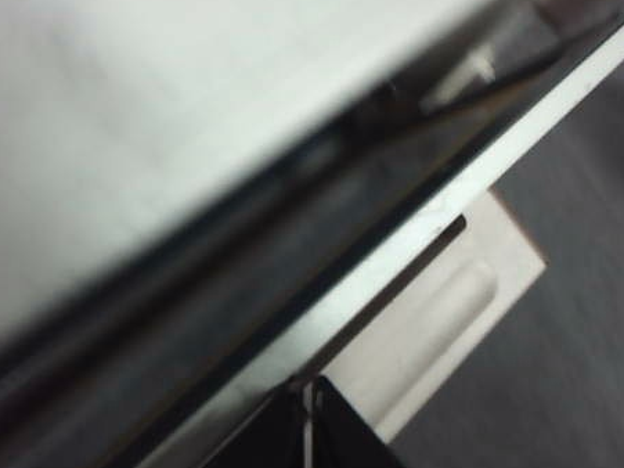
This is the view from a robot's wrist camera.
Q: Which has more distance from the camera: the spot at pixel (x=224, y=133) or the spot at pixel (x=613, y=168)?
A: the spot at pixel (x=613, y=168)
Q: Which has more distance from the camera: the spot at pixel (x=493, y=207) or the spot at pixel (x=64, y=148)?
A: the spot at pixel (x=493, y=207)
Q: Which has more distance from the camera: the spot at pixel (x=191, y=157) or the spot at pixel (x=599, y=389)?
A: the spot at pixel (x=599, y=389)
